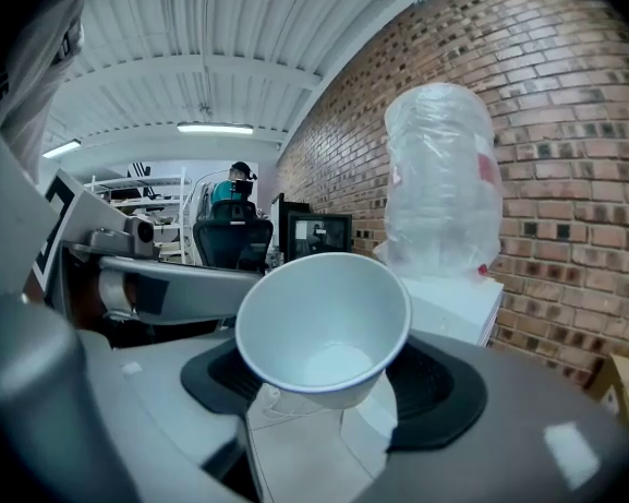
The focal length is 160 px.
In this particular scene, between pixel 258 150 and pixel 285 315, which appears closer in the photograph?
pixel 285 315

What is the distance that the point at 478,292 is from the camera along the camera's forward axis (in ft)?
0.677

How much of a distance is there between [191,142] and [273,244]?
3.023m

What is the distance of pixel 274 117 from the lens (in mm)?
2289

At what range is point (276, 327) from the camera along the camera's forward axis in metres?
0.084

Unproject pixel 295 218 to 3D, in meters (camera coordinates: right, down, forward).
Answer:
(-0.109, -0.190, 0.945)

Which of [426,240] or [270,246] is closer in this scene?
[426,240]

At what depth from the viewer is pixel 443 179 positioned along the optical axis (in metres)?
0.227

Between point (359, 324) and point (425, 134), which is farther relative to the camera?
point (425, 134)

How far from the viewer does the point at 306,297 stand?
93 mm

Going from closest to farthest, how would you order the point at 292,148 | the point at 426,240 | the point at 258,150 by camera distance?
the point at 426,240, the point at 292,148, the point at 258,150

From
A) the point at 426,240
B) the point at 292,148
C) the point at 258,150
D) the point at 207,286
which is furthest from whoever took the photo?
the point at 258,150

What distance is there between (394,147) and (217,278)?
41.0 centimetres

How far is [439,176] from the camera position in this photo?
9.03 inches

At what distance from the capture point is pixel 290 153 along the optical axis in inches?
91.04

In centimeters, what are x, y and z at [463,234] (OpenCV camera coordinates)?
(26.4, -3.0, 22.6)

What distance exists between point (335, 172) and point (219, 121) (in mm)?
2623

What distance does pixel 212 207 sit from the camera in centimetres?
91.6

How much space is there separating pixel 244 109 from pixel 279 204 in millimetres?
2192

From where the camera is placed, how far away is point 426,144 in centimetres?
23.2

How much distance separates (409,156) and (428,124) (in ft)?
0.242

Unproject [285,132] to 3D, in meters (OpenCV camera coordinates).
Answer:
(-0.603, -2.272, 2.747)

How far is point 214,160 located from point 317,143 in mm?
2694
